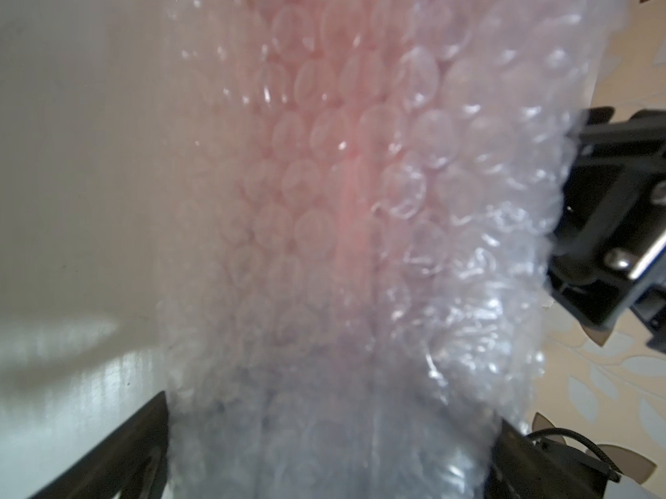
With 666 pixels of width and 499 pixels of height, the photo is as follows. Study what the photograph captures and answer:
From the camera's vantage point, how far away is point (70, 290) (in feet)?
0.297

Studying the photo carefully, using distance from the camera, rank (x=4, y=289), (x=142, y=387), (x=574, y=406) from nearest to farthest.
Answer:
(x=4, y=289) → (x=142, y=387) → (x=574, y=406)

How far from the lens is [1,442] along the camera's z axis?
8.6cm

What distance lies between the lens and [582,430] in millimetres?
601

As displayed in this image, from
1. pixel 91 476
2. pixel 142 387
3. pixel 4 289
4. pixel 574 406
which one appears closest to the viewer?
pixel 91 476

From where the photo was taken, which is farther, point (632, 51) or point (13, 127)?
point (632, 51)

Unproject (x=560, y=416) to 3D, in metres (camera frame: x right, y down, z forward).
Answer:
(0.481, 0.333, 0.626)

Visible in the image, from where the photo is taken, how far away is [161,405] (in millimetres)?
83

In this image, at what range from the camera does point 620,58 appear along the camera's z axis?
530 mm

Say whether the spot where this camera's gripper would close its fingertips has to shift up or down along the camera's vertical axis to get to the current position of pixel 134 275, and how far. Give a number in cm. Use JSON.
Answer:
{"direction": "up", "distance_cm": 4.0}

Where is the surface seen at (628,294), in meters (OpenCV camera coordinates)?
(0.110, 0.016, 0.112)

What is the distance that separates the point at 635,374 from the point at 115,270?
31.42 inches

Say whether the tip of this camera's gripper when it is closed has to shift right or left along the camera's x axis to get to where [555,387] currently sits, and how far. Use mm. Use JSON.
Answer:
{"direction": "right", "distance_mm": 479}

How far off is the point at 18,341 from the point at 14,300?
0.013 metres

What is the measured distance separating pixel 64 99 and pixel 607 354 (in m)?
0.811

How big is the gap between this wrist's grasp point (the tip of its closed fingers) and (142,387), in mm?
76

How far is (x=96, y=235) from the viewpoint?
93 millimetres

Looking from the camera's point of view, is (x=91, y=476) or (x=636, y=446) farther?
(x=636, y=446)

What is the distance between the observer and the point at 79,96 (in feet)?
0.273

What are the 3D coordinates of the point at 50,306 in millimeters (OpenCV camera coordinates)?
(-95, 18, 88)

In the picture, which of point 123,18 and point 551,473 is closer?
point 551,473

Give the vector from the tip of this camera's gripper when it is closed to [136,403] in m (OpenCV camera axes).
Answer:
(-0.076, 0.011, 0.016)

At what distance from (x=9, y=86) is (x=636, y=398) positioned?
852 millimetres

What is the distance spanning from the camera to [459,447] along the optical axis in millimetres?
80

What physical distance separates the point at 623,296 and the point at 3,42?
0.711ft

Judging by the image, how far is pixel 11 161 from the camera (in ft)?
0.250

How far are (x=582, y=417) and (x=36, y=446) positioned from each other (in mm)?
832
